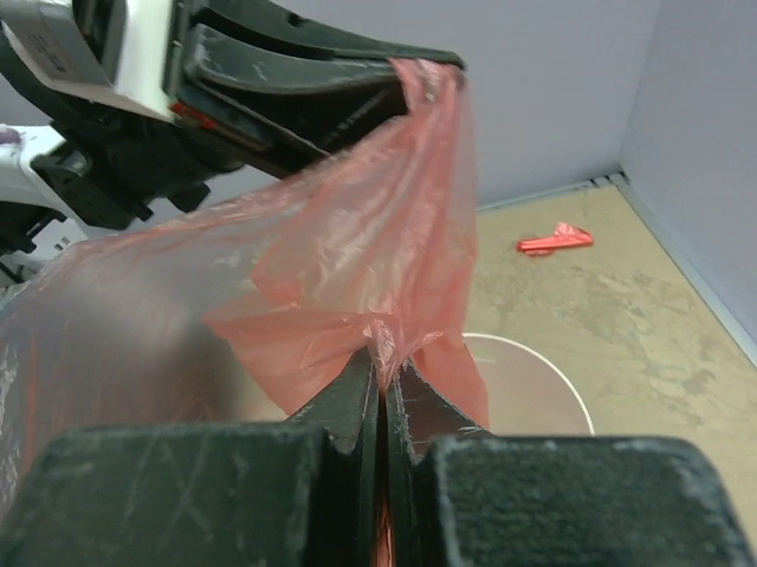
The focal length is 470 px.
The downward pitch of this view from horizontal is 49 deg.
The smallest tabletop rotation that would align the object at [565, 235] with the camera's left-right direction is 3 deg.
